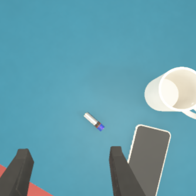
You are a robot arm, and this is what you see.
Operator: Tell me the distance from the viewpoint to the battery near (x=94, y=121). Use cm.
Robot: 35.5
Operator: What's the distance from my viewpoint to pixel (x=41, y=87) in cm?
Robot: 37.6
Operator: Not the pixel distance, the real one: how far is pixel (x=194, y=166) from the phone near (x=148, y=157) in cm?
Robot: 9.9
Operator: How far does the mug near (x=177, y=92) lie from the point of view of this shot in cm?
Robot: 36.9
Operator: camera distance: pixel (x=37, y=192) less than pixel (x=186, y=188)?
Robot: no
